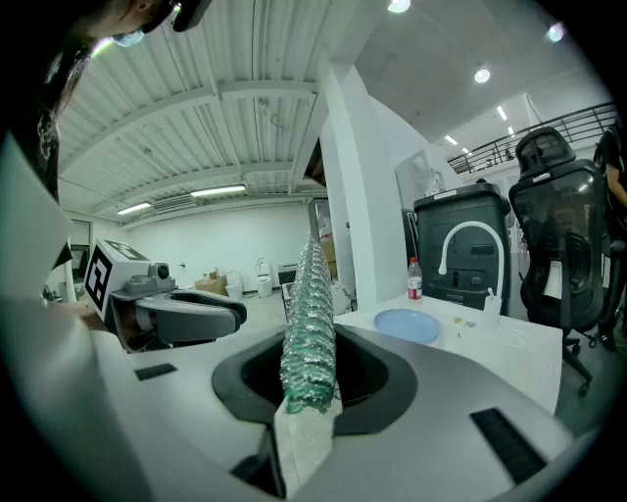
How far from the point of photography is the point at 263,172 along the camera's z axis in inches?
106.92

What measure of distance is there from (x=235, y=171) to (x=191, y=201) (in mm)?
1884

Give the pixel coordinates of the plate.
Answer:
(409, 326)

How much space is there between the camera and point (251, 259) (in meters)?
3.89

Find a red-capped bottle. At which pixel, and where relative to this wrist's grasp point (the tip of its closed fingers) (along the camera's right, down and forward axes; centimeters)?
[415, 278], offset (45.9, 7.6, 48.9)

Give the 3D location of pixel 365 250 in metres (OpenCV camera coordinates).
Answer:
(0.268, -0.001, 0.781)

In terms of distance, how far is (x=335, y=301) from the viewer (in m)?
0.99

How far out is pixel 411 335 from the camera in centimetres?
43.4

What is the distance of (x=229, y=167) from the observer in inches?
98.18

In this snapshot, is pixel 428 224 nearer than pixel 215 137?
Yes

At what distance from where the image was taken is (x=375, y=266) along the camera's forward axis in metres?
0.72

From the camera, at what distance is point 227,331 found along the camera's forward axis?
10.6cm

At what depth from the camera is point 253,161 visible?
8.398 feet

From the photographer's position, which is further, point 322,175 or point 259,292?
point 259,292

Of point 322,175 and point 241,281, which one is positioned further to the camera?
point 241,281

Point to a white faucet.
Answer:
[502, 258]

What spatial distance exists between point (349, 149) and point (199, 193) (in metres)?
3.42

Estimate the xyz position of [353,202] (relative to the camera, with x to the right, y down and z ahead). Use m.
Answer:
(0.216, -0.286, 0.838)

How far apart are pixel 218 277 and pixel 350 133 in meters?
4.08

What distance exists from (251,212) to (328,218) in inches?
96.10
